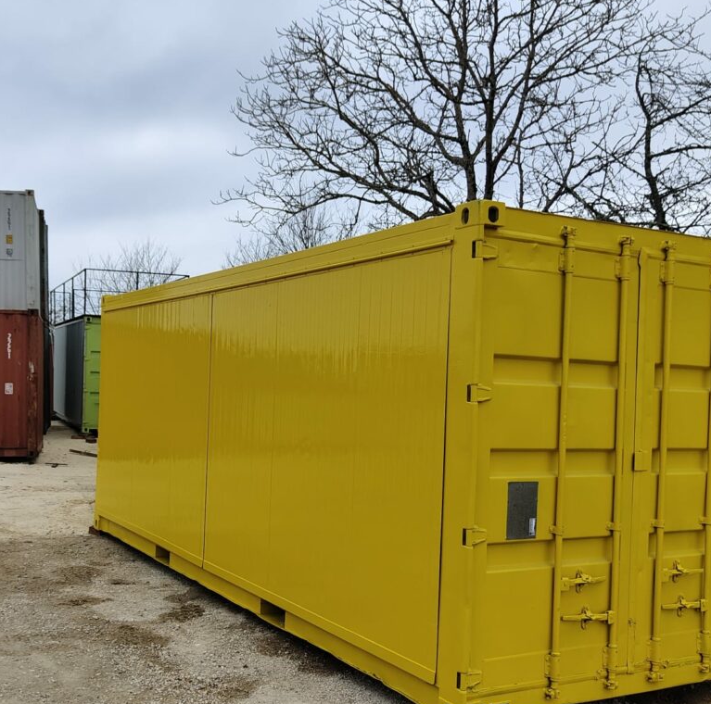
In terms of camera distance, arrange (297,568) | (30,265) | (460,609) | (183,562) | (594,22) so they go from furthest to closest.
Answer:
(30,265) > (594,22) > (183,562) > (297,568) > (460,609)

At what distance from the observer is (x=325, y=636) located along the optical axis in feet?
17.6

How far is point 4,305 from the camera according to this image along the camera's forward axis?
17515 mm

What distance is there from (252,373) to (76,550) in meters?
3.81

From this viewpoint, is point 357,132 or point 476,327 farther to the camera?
point 357,132

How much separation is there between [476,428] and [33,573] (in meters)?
5.28

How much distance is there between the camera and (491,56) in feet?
39.4

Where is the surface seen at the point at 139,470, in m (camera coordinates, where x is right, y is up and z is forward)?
(-2.06, -1.13, 8.59)

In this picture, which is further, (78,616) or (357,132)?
(357,132)

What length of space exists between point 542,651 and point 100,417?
6.74 metres

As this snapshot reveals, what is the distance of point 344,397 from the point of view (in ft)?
17.4

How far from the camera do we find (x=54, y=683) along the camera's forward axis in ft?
16.7

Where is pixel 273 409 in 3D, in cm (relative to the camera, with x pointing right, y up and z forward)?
(-55, -40, 611)

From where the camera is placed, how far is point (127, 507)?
348 inches

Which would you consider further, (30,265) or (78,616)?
(30,265)

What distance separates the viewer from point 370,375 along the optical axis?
5060 millimetres

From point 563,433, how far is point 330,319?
1711mm

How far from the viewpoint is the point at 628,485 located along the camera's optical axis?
4.61 meters

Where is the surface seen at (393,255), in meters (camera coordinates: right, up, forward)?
(0.21, 0.52, 4.88)

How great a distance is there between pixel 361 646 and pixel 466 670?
3.01ft

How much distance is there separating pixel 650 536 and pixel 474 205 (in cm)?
202

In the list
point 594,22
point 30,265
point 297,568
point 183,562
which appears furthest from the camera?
point 30,265

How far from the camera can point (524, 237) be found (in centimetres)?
436
